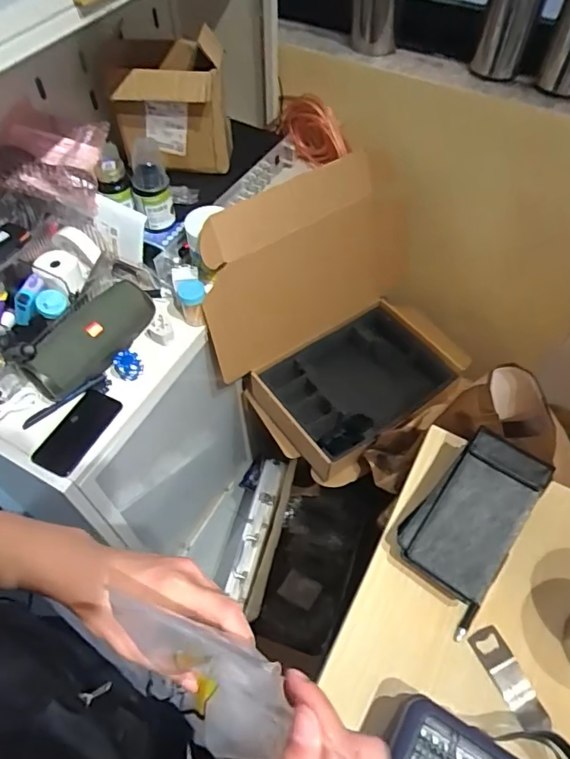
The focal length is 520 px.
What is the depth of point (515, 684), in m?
0.597
